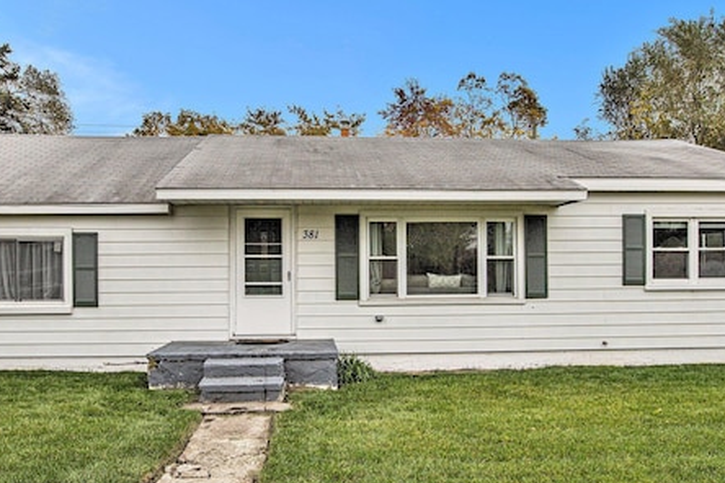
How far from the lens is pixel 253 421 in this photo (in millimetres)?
5044

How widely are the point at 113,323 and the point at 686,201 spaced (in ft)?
26.7

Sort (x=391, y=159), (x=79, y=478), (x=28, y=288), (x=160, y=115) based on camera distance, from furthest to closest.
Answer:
1. (x=160, y=115)
2. (x=391, y=159)
3. (x=28, y=288)
4. (x=79, y=478)

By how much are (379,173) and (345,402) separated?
11.1 feet

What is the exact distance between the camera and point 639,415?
16.9ft

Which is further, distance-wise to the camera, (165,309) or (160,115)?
(160,115)

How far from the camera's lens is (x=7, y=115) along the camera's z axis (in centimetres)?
2244

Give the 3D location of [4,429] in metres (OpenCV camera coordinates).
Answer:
(-3.00, 1.58, 4.48)

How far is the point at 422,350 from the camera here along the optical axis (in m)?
7.71

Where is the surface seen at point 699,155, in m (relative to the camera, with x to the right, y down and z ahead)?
(5.62, -1.41, 9.71)

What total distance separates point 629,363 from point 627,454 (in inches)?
179

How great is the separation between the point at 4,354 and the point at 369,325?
4.94 meters

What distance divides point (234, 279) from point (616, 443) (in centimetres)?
507

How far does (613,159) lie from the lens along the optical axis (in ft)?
30.4

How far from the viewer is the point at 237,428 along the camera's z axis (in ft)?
15.8

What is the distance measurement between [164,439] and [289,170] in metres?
4.43

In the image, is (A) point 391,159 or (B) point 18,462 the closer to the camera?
(B) point 18,462

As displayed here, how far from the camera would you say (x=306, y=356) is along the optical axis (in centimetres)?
654

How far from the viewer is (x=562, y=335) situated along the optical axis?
26.1 ft

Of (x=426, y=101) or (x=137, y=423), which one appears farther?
(x=426, y=101)

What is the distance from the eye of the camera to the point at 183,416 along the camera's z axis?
5.08 metres

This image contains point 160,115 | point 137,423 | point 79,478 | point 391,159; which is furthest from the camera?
point 160,115

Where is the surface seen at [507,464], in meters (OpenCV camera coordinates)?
(0.97, 1.50, 3.72)
